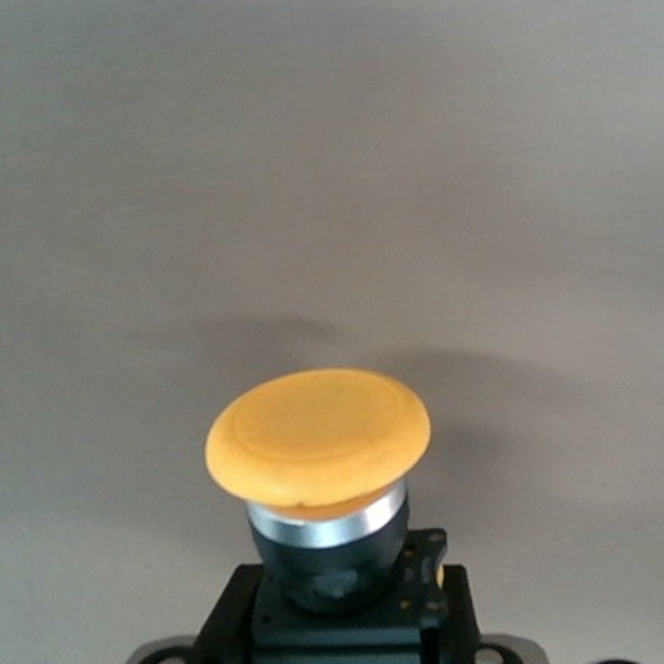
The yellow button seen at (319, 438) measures 3.7 cm across.
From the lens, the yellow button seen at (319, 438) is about 11.4 cm away.
